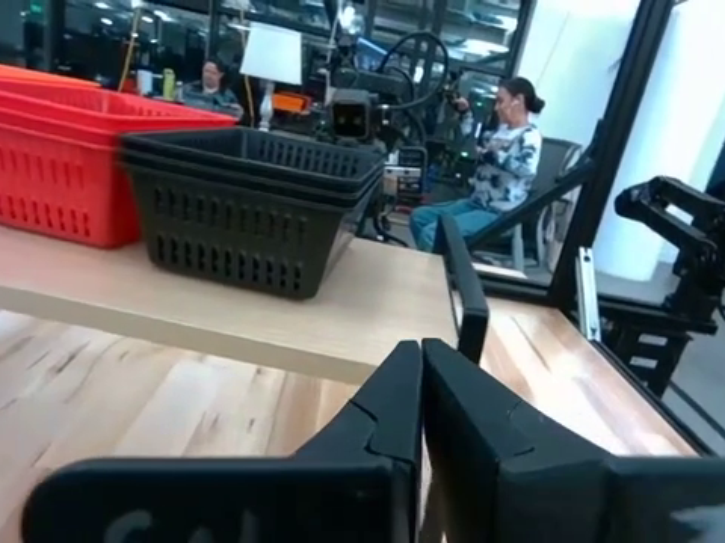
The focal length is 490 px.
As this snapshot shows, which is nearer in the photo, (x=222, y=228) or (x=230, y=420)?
(x=222, y=228)

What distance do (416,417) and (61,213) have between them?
254 millimetres

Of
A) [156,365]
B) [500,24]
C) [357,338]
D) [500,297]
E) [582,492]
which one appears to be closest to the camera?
[582,492]

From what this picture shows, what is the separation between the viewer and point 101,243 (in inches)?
10.11

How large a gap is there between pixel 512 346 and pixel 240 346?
1.610 feet

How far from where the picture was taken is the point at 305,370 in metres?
0.20

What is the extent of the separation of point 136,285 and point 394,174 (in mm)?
399

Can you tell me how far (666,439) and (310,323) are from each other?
0.43m

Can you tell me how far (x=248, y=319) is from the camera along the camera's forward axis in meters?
0.21

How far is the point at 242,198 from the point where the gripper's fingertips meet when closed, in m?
0.14

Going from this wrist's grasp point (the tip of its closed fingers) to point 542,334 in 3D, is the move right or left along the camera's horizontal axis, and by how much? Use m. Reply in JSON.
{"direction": "right", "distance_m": 0.243}

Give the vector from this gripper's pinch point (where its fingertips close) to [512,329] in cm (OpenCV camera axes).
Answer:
(19.6, 6.1, 56.4)

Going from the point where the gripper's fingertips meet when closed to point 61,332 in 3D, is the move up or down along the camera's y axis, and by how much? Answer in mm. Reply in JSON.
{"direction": "down", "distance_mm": 34}

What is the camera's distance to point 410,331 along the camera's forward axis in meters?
0.24

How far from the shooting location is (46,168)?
24.9 cm

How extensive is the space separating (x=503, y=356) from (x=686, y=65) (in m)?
4.31

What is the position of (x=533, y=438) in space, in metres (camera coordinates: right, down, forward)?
(0.022, 0.022, 0.062)

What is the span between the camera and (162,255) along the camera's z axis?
246mm

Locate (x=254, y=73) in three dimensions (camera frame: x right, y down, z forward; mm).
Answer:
(-485, -892, 2213)

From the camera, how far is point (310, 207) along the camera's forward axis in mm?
220

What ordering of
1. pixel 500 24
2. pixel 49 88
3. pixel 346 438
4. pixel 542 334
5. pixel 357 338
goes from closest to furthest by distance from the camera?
pixel 346 438 → pixel 357 338 → pixel 49 88 → pixel 542 334 → pixel 500 24

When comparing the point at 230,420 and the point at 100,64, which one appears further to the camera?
the point at 100,64

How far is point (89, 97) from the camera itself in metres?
0.35

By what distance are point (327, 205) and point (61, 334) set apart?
1.106 ft

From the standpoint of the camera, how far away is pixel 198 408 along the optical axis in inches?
14.82

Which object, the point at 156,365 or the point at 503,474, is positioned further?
the point at 156,365

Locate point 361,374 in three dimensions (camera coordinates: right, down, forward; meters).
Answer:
(0.000, 0.041, 0.195)
